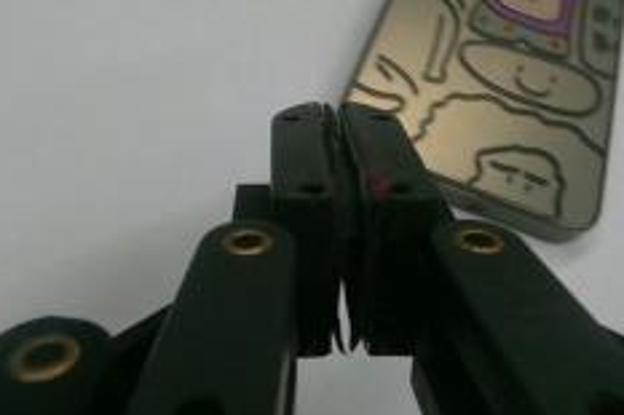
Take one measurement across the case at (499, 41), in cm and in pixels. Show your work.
Physical size ~ 7.8 cm
Edge pixels: (384, 3), (615, 80)
Apparent size = sqrt((615 - 384)**2 + (80 - 3)**2) = 243 px
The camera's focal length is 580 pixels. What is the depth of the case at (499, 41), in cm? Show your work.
Depth = focal length * physical size / apparent size = 580 * 7.8 / 243 = 18.6 cm
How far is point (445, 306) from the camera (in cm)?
7.5
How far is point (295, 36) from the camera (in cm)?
19.5
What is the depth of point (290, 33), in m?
0.196
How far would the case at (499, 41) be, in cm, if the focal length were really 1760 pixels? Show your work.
Depth = focal length * physical size / apparent size = 1760 * 7.8 / 243 = 56.5 cm
